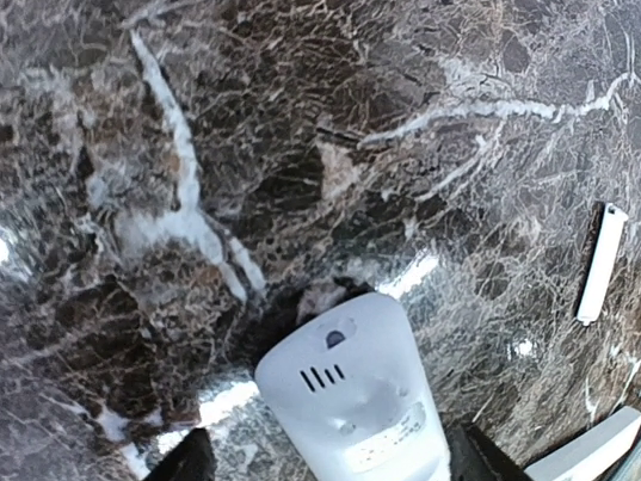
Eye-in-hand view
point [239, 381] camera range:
11 centimeters.
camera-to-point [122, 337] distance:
9 centimeters.
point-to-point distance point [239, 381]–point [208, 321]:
2 centimeters.
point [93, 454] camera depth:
9 centimeters.
